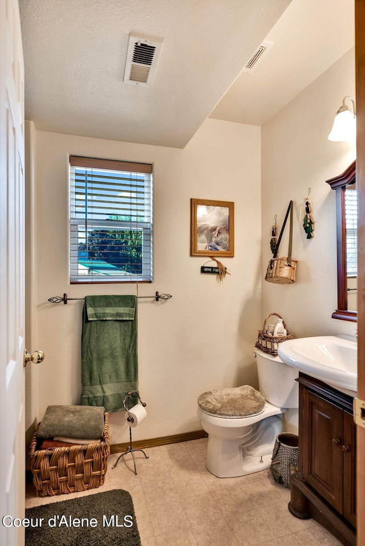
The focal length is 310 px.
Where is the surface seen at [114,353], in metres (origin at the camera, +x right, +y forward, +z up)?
(-0.49, 2.29, -0.59)

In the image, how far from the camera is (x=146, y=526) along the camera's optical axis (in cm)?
166

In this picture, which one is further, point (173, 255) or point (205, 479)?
point (173, 255)

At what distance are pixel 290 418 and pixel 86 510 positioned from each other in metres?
1.42

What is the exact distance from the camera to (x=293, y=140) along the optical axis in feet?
7.66

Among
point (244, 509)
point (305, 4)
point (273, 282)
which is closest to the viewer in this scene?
point (305, 4)

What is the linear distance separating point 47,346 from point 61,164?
1287 mm

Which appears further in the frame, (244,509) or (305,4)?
(244,509)

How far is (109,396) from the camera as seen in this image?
2244mm

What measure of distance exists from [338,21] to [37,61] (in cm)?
152

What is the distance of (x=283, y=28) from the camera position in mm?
1644

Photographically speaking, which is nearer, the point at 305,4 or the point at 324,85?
the point at 305,4

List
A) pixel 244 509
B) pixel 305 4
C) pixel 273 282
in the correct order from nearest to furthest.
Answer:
pixel 305 4, pixel 244 509, pixel 273 282

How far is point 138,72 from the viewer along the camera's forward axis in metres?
1.53

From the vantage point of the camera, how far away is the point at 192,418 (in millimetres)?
2545

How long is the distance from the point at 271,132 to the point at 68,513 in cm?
297

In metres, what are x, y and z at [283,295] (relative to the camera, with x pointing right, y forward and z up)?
(0.78, 2.43, -0.17)

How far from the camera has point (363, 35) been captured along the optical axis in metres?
0.69

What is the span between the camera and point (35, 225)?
6.91 ft

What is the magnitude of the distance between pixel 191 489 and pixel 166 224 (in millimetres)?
1804

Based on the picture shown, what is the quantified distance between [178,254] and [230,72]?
1292 millimetres

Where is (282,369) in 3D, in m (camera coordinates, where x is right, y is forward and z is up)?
(0.67, 2.12, -0.65)

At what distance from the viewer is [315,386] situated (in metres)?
1.61
